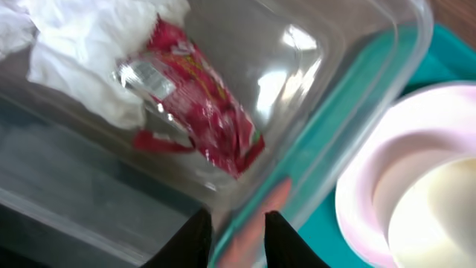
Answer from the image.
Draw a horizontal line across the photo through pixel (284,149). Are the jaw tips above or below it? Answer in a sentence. In the photo, the jaw tips are below pixel (284,149).
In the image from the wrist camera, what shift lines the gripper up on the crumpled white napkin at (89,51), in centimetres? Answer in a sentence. Shift it 10.5 centimeters to the left and 5.0 centimeters up.
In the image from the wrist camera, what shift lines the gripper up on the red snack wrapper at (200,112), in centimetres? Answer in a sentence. Shift it 2.9 centimeters to the left and 0.4 centimeters up.
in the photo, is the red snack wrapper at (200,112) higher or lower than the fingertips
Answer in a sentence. In the photo, the red snack wrapper at (200,112) appears higher than the fingertips.
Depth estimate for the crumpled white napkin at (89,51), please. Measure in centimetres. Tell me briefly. Estimated at 16.9 centimeters.
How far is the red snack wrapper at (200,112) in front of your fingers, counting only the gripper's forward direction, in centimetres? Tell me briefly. Roughly 10.8 centimeters ahead of the tips.
